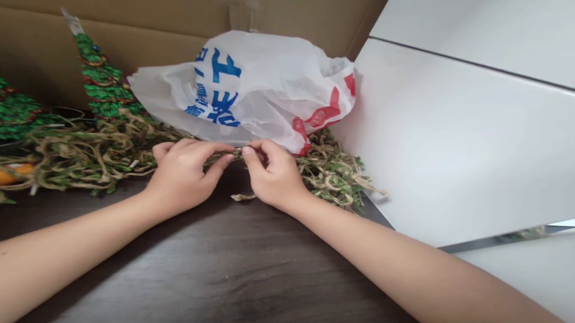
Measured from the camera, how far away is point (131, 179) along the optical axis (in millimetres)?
251

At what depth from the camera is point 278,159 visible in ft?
0.76

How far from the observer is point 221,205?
246 millimetres

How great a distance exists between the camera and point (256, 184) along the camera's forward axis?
227 millimetres

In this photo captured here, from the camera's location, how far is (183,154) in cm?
19.5

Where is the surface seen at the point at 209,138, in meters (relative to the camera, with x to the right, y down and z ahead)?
(-0.124, -0.046, 0.289)

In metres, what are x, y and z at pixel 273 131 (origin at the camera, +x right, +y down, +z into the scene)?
(-0.025, -0.061, 0.304)

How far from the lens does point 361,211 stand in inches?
11.42

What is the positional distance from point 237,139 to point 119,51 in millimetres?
394

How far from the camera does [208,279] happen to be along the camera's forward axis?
170 millimetres

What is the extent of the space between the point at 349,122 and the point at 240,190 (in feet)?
0.82

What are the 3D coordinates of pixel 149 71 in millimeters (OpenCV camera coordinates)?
(-164, -140, 222)

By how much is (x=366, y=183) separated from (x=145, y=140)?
0.35 m

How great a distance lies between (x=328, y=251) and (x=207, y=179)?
19.1 cm

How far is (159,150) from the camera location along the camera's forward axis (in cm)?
22.6

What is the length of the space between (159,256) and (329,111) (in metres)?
0.32

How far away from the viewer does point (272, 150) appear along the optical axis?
0.24 metres
